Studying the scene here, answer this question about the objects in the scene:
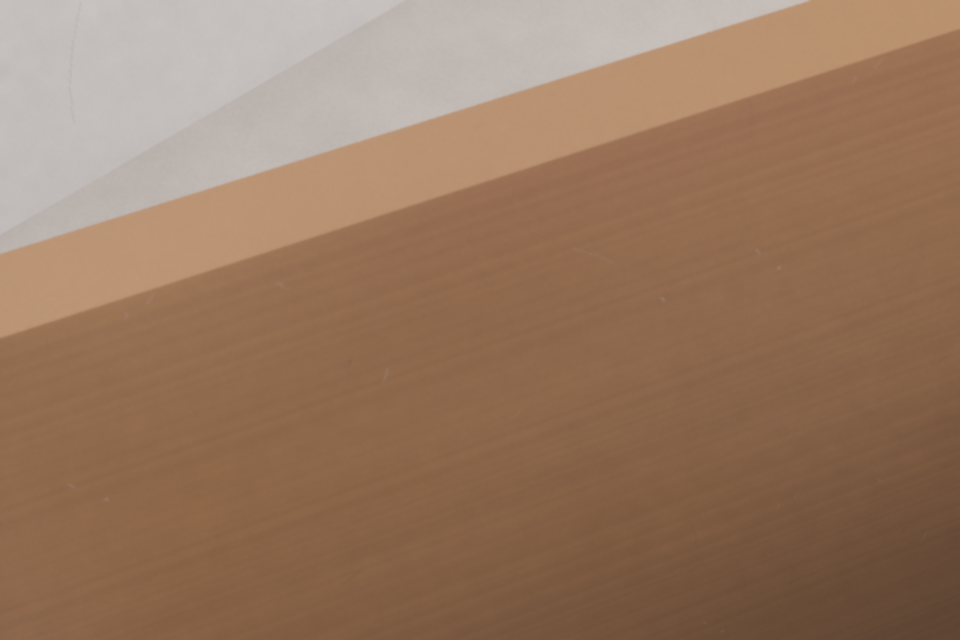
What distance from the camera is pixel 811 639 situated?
0.447 m

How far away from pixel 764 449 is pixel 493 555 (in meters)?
0.050

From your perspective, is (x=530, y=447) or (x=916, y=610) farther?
(x=916, y=610)

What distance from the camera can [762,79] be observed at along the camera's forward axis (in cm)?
31.3

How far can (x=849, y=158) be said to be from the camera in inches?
13.06

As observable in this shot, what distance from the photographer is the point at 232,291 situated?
29.7 cm

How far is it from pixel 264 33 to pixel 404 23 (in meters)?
0.046

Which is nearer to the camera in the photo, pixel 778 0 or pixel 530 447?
pixel 530 447

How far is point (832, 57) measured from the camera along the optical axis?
0.316 metres

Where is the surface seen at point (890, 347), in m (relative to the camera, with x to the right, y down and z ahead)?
(0.068, 0.005, 0.376)

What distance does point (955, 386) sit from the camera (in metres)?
0.395

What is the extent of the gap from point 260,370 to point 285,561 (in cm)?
4.8

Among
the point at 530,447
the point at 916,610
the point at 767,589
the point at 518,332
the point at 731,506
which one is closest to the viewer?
the point at 518,332

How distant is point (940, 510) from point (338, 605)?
0.126 meters

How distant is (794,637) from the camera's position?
1.454ft

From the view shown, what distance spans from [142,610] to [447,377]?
0.059m

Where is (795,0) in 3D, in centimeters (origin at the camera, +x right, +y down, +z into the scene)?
(8.8, -9.0, 64.0)

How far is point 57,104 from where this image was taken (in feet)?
1.871

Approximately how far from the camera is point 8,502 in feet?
1.020

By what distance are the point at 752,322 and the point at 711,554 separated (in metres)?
0.065

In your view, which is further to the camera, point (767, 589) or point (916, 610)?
point (916, 610)

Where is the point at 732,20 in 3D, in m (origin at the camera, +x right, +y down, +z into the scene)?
(0.070, -0.083, 0.635)

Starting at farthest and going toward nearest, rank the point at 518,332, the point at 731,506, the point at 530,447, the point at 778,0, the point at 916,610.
the point at 778,0 > the point at 916,610 > the point at 731,506 > the point at 530,447 > the point at 518,332
